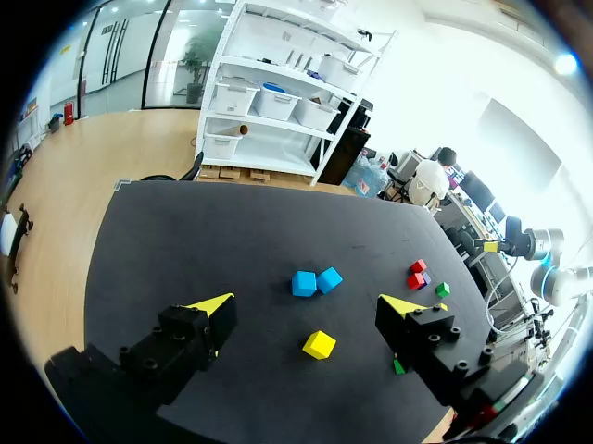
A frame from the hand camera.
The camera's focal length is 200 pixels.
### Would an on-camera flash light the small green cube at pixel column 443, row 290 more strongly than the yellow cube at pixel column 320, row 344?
No.

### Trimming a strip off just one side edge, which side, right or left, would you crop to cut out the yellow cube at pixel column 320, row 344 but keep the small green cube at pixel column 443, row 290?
Left.

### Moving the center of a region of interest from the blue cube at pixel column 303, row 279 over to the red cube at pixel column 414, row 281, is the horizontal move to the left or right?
Right.

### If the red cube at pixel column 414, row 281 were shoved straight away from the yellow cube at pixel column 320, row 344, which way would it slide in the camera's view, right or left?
Right.

